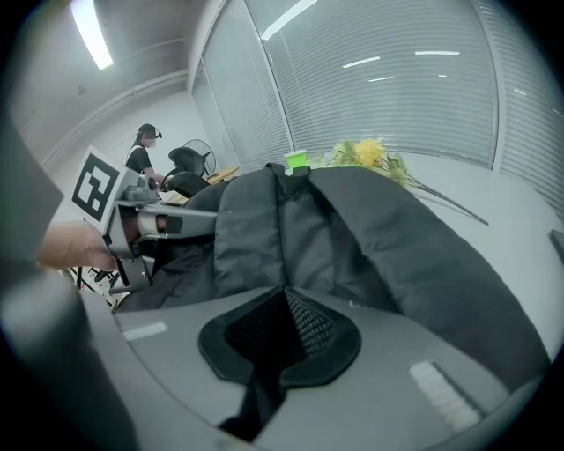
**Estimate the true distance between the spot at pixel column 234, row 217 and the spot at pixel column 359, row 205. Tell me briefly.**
My estimate is 11.6 centimetres.

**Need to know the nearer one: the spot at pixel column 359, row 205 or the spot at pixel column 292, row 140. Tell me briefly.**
Closer: the spot at pixel column 359, row 205

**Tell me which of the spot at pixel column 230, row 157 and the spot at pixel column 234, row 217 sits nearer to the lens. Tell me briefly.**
The nearer one is the spot at pixel column 234, row 217.

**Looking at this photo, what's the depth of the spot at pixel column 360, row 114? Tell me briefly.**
About 45.3 centimetres.

